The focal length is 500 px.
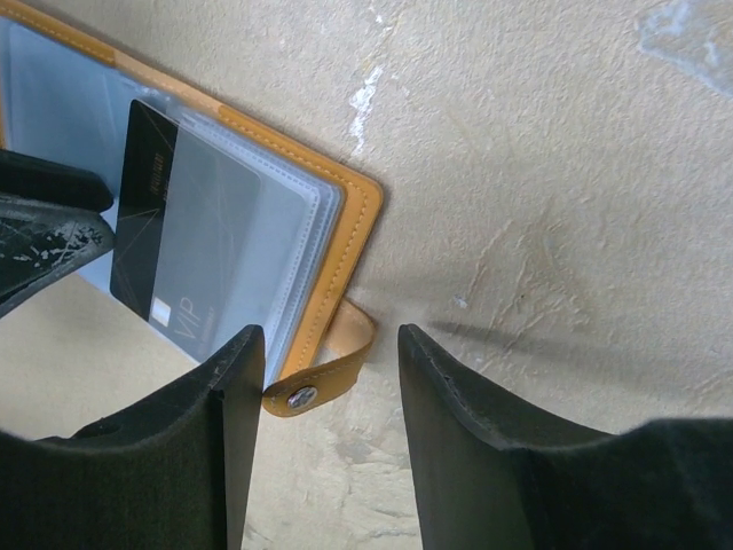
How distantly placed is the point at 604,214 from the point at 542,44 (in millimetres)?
43

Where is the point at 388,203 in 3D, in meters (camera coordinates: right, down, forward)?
(0.006, -0.021, 0.147)

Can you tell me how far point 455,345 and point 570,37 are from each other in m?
0.089

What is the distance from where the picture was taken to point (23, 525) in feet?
0.126

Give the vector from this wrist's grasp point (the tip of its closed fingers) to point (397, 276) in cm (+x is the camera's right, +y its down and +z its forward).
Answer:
(2.1, -1.7, 0.7)

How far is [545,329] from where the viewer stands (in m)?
0.144

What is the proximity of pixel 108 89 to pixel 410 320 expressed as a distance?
125mm

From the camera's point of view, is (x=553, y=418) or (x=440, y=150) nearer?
(x=553, y=418)

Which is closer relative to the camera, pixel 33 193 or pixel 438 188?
pixel 438 188

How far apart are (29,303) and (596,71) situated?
0.270 m

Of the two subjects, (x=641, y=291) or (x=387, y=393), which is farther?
(x=387, y=393)

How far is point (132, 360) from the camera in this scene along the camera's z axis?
23.1 cm

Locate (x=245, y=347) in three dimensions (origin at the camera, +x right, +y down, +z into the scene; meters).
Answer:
(-0.029, 0.018, 0.119)

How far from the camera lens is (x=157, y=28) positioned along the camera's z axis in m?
0.152

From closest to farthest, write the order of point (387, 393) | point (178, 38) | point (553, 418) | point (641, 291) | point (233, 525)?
point (553, 418), point (233, 525), point (641, 291), point (178, 38), point (387, 393)

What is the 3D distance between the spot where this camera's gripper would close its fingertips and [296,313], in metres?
0.020

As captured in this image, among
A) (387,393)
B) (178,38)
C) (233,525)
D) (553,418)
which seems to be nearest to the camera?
(553,418)

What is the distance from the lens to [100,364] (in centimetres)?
24.3

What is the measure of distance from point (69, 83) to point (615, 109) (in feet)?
0.553

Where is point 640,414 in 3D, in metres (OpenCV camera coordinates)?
(0.077, 0.039, 0.143)

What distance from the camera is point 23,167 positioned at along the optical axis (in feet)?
0.518

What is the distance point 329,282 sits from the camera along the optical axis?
0.524ft

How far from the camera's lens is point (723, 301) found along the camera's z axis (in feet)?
0.407

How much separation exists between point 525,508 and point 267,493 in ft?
0.666

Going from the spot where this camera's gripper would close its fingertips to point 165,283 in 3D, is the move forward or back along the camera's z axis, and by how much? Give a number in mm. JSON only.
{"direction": "forward", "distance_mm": 31}

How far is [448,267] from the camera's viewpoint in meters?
0.148

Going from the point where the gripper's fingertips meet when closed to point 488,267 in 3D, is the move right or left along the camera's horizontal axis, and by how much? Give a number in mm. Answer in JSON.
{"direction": "right", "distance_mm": 45}
